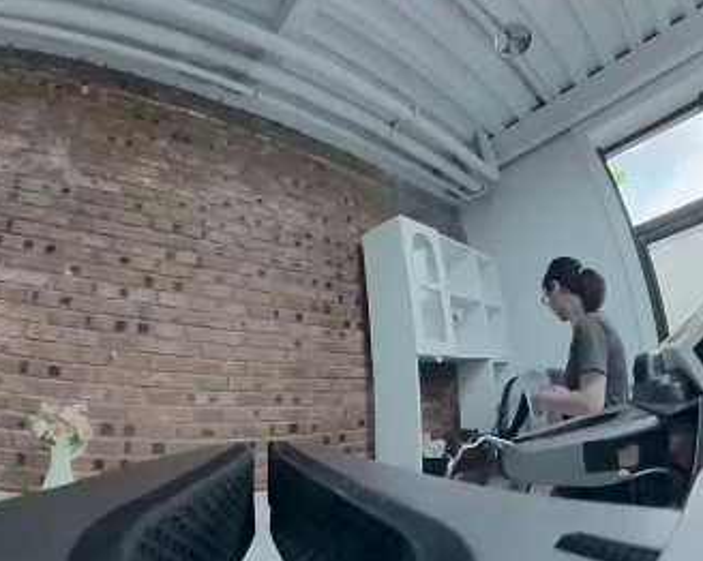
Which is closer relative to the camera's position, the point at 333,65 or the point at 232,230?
the point at 232,230

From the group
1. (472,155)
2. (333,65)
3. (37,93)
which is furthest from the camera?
(472,155)

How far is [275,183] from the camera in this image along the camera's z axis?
1653 mm

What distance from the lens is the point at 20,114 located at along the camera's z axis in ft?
2.703

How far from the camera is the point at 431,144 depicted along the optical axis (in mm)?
2288

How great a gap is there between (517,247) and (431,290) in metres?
1.293

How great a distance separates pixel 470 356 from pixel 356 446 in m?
0.767

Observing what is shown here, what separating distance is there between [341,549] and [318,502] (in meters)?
0.014

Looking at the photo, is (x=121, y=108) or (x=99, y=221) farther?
(x=121, y=108)

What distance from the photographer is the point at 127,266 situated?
101.5cm

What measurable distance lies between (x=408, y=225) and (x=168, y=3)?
5.076 feet

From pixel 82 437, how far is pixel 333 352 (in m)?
1.132

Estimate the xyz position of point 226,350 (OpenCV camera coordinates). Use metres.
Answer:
(-0.486, 0.280, 1.193)

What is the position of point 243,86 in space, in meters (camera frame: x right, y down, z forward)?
(-0.518, -1.033, 1.492)

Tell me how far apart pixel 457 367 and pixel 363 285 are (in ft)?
2.758

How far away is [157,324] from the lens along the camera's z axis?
3.395 feet

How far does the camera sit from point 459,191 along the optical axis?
2.733m

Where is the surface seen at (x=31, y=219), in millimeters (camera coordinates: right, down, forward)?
(-1136, -238, 797)

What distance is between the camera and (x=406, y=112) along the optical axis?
188.4 centimetres

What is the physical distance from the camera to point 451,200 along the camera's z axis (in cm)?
294.5

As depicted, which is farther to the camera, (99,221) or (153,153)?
(153,153)

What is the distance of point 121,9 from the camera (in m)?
1.021

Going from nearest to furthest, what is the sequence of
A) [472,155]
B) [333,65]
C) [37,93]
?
[37,93] < [333,65] < [472,155]
